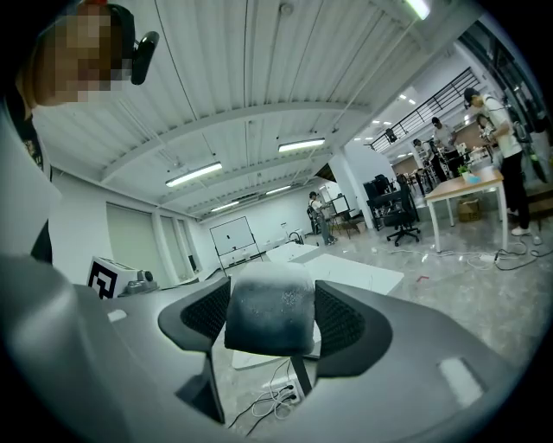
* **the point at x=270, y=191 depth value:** 479 cm
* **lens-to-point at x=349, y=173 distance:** 366 cm
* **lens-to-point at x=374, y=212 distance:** 310 cm
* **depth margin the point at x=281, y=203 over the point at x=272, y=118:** 293 cm
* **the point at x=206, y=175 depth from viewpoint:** 305 cm
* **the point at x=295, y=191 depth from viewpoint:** 509 cm
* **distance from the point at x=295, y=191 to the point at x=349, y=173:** 213 cm
